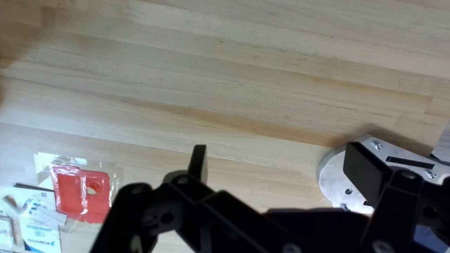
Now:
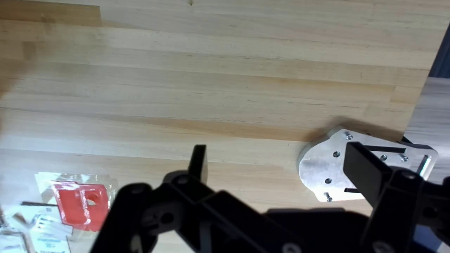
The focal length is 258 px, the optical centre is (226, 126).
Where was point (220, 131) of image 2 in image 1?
[241, 127]
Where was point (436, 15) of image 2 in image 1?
out of view
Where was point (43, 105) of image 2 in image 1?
[54, 79]
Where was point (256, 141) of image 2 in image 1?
[278, 141]
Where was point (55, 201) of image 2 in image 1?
[52, 186]
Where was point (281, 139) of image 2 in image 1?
[304, 142]
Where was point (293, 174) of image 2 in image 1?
[312, 181]
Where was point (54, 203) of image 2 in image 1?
[50, 188]
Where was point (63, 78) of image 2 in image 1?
[81, 52]
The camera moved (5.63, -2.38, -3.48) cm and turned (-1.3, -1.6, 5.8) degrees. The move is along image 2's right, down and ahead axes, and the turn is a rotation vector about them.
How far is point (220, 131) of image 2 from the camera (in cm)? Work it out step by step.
Same point in image 1: (241, 127)
Lens distortion: small
Corrected for the turn = (241, 127) rotated by (1.3, 1.6, -5.8) degrees = (248, 119)
Shift in x = 248 - 220 = 28 px
Pixels from centre = 248 - 226 = 22 px
Depth = (focal length · move right - pixels from centre · move ahead) / shift = (258 · 5.63 - 22 · (-3.48)) / 28 = (1452.54 - (-76.56)) / 28 = 1529.1 / 28 = 54.6 cm
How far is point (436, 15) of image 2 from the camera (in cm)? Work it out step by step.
Same point in image 1: out of view, so can't triangulate
Estimated depth ≈ 42.9 cm
